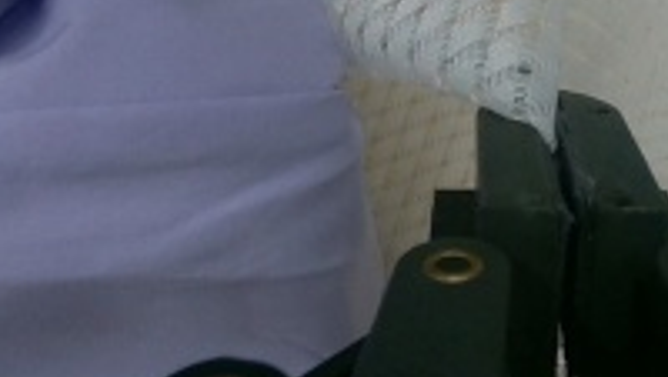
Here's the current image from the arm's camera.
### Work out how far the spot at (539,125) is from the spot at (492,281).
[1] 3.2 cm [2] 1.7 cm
[1]

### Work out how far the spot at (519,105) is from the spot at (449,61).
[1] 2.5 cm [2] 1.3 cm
[1]

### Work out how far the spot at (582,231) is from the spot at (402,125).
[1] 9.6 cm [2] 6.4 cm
[1]

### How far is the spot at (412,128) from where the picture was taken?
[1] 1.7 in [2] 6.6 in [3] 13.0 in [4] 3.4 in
[2]

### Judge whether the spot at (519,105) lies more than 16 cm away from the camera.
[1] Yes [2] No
[2]

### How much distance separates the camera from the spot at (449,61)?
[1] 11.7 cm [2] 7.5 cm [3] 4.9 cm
[1]

